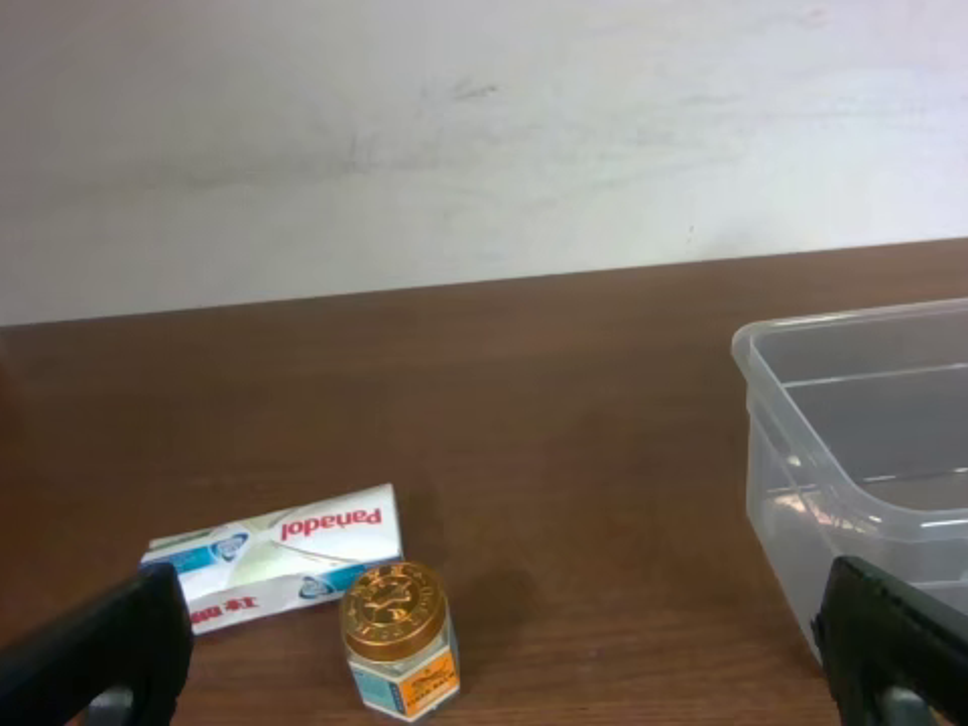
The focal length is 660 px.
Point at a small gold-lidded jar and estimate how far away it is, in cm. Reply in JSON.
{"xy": [398, 634], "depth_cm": 23.3}
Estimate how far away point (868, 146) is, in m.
0.568
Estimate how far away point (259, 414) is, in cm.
46.6
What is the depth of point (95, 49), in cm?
53.7
